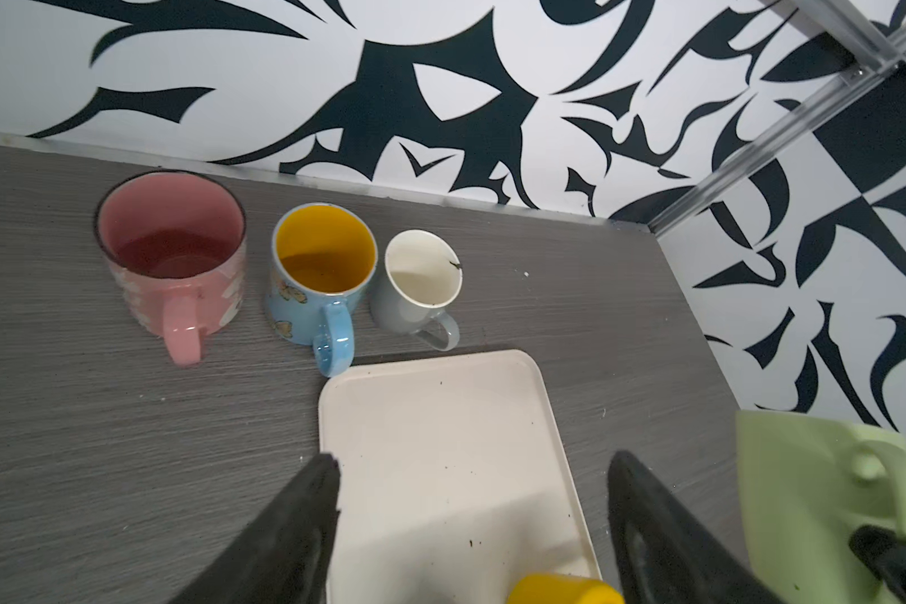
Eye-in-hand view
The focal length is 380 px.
### Moving rightward in the image from the green mug at pixel (828,478), is the gripper heading away from or toward the pink mug at pixel (169,223)?
Away from.

### If you extend the line from the pink mug at pixel (169,223) through the blue butterfly mug at pixel (322,249) beyond the blue butterfly mug at pixel (322,249), does it keep heading left or right horizontally?
Right.

### If the only one of the pink mug at pixel (169,223) and the green mug at pixel (828,478) left unmoved is the one nearest the lens, is the green mug at pixel (828,478) left unmoved?
Yes.

### If a vertical crop line were drawn between the green mug at pixel (828,478) and the blue butterfly mug at pixel (322,249), which side, left or right, should you keep to retain the green mug at pixel (828,478)?
Right.

### If a robot cleared objects in order of distance from the camera, nearest first, would the green mug at pixel (828,478) be cleared before the pink mug at pixel (169,223)?
Yes.

